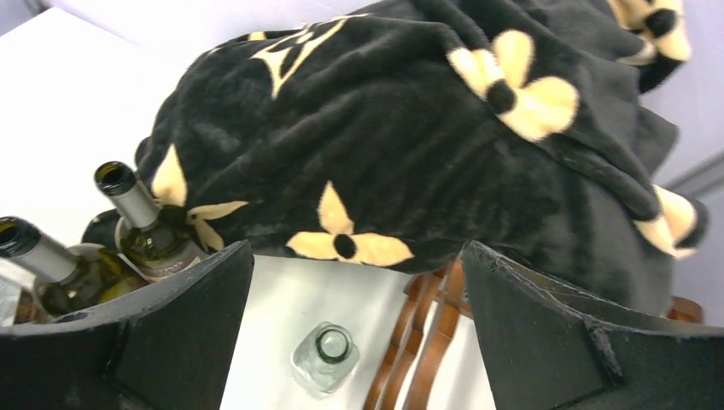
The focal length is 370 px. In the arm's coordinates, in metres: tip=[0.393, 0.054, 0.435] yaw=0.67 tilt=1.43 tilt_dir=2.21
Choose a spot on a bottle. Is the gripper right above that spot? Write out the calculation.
Bottle: at (159, 247)
Where the gripper would land: (321, 335)
Offset right in the picture ≈ -0.162 m
Offset up in the picture ≈ 0.092 m
Picture right, in the arm's axes = (cos(yaw), sin(yaw)) = (cos(0.67), sin(0.67)) = (0.784, 0.621)
Picture up, in the arm's axes = (-sin(yaw), cos(yaw)) = (-0.621, 0.784)
Move = offset right × picture right + offset up × picture up = -0.162 × (0.784, 0.621) + 0.092 × (-0.621, 0.784) = (-0.184, -0.028) m
Target = tip + move = (0.393, 0.054) + (-0.184, -0.028) = (0.209, 0.026) m
Distance to move = √((-0.184)² + (-0.028)²) = 0.186 m
Lined up (within 0.02 m)? 0.186 ≥ 0.02, so no
